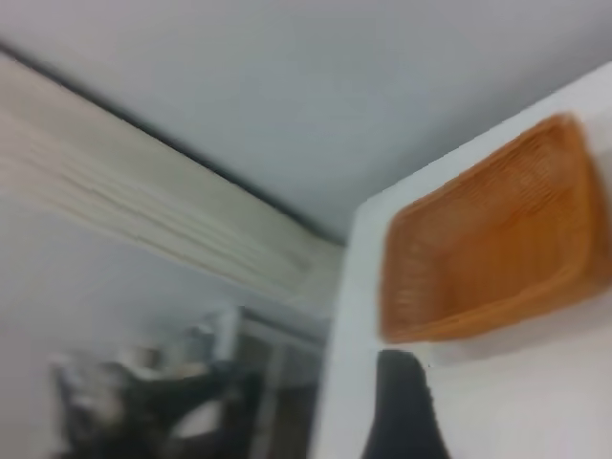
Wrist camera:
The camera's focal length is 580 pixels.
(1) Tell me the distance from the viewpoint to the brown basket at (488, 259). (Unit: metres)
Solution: About 0.662 m from the camera.
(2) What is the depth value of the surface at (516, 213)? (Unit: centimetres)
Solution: The depth is 64.5 cm.
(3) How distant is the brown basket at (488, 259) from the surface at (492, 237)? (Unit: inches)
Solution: I'd say 1.1 in.
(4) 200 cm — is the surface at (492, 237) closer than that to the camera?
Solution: yes
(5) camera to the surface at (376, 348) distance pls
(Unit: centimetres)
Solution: 79.6 cm.
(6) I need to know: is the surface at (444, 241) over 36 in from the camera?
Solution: no
